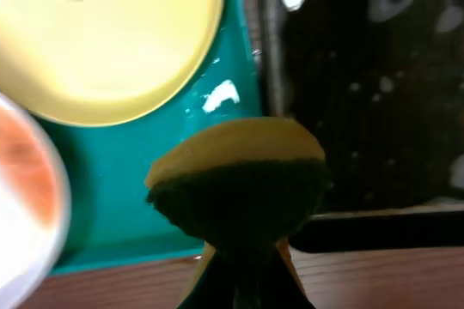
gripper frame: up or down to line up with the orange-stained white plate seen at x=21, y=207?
Down.

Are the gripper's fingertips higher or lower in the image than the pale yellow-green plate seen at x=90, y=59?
Lower.

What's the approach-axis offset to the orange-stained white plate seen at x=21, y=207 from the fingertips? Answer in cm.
Approximately 11.1 centimeters.

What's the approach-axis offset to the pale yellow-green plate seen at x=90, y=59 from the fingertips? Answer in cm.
Approximately 13.3 centimeters.

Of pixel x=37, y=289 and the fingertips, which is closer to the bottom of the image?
Pixel x=37, y=289.

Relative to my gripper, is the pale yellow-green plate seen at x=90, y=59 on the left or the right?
Left.

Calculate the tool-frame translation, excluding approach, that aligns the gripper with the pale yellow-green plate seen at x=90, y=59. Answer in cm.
11.0 centimeters to the left, then 5.0 centimeters up.

